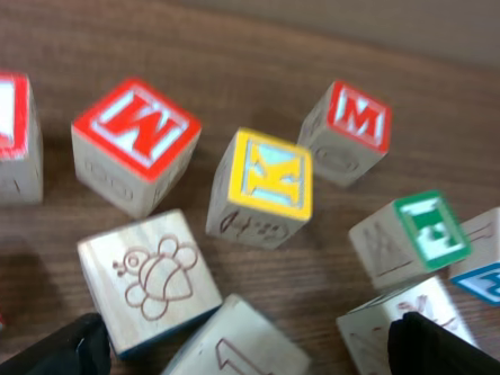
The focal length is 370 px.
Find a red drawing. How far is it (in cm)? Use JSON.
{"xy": [160, 286], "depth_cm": 10.2}
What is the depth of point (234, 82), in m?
0.187
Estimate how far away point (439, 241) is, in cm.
14.2
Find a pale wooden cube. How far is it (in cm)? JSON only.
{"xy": [238, 365], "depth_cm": 10.0}
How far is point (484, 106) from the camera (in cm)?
26.3
